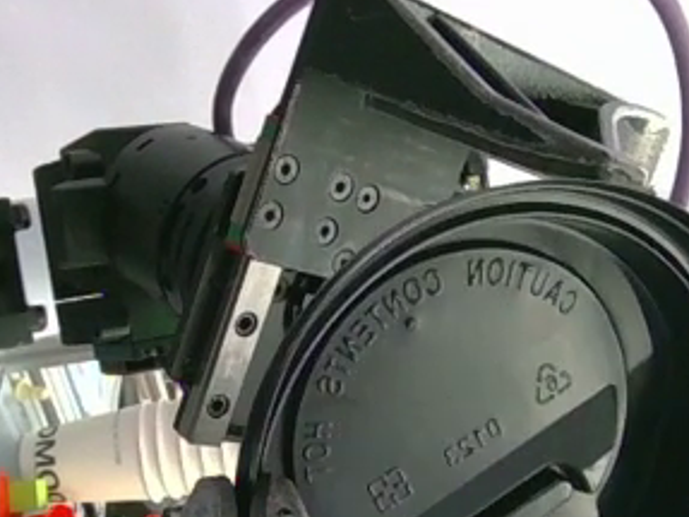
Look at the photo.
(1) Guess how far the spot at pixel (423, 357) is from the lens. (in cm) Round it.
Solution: roughly 16 cm
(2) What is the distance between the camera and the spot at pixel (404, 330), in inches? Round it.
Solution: roughly 6 in
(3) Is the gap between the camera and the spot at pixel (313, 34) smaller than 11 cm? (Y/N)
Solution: N
